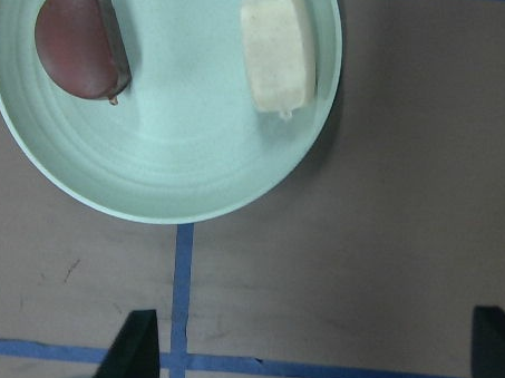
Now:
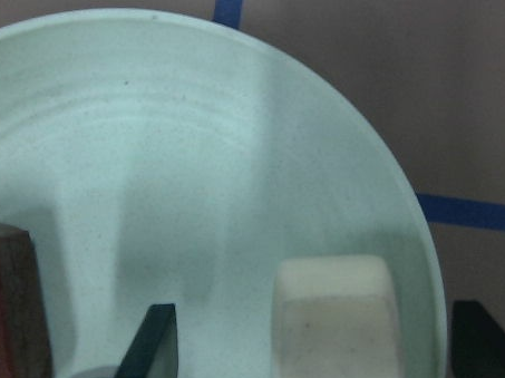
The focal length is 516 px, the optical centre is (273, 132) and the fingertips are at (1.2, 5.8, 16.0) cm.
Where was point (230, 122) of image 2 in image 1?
out of view
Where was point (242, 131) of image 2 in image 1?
out of view
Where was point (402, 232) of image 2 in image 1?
out of view
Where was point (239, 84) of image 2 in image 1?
out of view
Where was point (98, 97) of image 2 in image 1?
out of view
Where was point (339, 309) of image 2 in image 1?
[268, 7]
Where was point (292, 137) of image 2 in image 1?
out of view
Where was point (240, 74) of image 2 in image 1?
out of view
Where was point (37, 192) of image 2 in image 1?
out of view
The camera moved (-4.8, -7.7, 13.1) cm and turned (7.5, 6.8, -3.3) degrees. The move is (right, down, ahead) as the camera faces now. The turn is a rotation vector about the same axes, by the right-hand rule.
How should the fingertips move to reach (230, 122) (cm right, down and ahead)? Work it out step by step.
Match in image 1: out of view, so can't triangulate
Estimated depth ≈ 17.7 cm
Right of the camera = (x - centre x) × depth / focal length = (230 - 273) × 17.7 / 516 = -1.5 cm
Down from the camera = (y - centre y) × depth / focal length = (122 - 132) × 17.7 / 516 = -0.3 cm
From the fingertips = (right, down, depth) - fingertips = (-1.5, -0.3, 17.7) - (1.2, 5.8, 16.0) = (-2.7, -6.1, 1.7) cm
Between the fingers? no
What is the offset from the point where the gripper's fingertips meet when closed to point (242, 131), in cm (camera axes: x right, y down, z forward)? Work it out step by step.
Match in image 1: out of view, so can't triangulate
Estimated depth ≈ 17.8 cm
Right of the camera = (x - centre x) × depth / focal length = (242 - 273) × 17.8 / 516 = -1.1 cm
Down from the camera = (y - centre y) × depth / focal length = (131 - 132) × 17.8 / 516 = 0.0 cm
From the fingertips = (right, down, depth) - fingertips = (-1.1, 0.0, 17.8) - (1.2, 5.8, 16.0) = (-2.3, -5.8, 1.8) cm
Between the fingers? no
